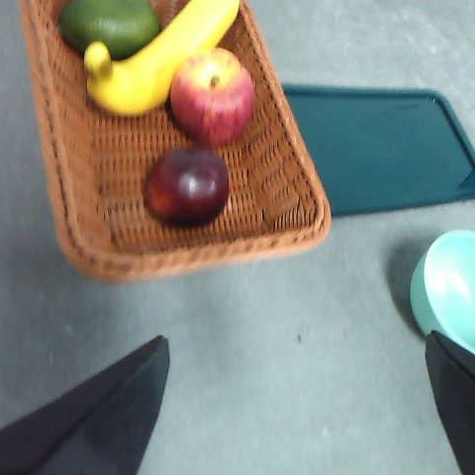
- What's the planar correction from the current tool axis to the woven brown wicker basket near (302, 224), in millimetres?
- 1 mm to the right and 46 mm down
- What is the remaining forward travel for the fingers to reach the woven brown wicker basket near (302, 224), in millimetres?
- Approx. 240 mm
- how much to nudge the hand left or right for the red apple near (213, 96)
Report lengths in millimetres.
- 69 mm to the left
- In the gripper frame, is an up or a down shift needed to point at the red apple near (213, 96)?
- Up
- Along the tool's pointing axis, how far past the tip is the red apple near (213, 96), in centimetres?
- Approx. 26.8 cm
